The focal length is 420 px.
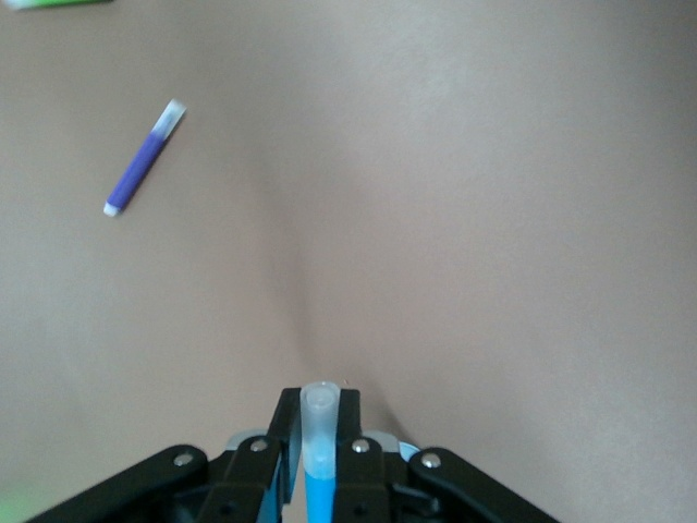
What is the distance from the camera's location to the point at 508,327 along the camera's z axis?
34.5 cm

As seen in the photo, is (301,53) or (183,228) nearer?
(301,53)

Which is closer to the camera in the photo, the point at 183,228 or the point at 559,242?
the point at 559,242

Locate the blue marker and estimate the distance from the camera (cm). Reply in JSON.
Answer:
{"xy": [318, 474], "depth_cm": 15.1}

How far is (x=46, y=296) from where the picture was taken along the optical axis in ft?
1.53

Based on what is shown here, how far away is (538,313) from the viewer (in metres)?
0.34

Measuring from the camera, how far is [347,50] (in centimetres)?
37.1

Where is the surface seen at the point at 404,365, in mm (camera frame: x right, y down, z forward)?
(47, 89, 368)

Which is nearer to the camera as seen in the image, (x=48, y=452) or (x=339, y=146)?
(x=339, y=146)

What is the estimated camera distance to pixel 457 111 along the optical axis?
349 millimetres

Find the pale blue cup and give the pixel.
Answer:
[407, 449]

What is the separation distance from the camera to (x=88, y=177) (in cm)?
44.7

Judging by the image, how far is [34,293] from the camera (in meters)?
0.47

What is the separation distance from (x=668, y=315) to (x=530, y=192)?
0.450 ft

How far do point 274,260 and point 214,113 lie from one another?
155 mm

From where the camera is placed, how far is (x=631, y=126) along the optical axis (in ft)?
1.04

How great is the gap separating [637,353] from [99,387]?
20.27 inches

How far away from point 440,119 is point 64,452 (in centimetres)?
53.1

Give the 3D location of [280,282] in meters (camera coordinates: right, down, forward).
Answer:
(-0.066, 0.018, 0.395)
